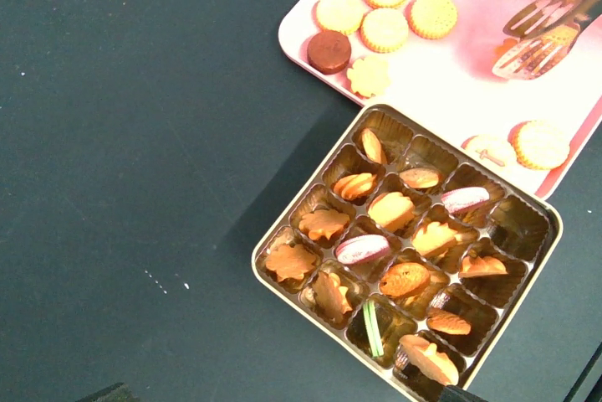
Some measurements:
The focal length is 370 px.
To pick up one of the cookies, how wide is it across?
3.4cm

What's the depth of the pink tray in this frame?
35.9cm

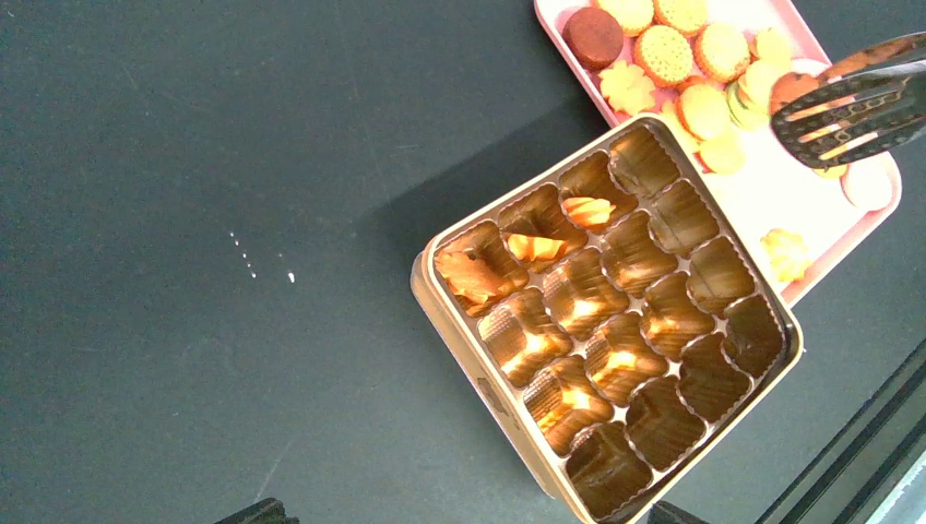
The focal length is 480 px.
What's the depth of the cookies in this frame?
35.5cm

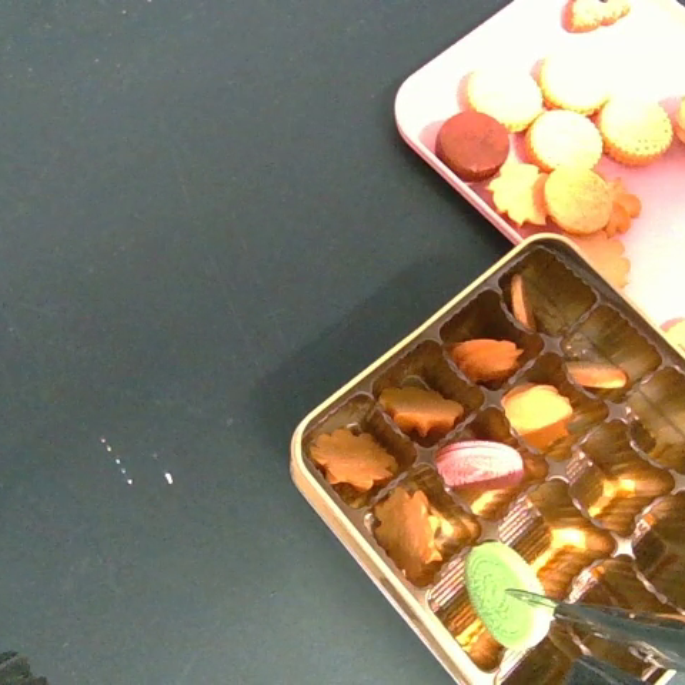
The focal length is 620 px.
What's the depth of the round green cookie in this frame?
25.7cm

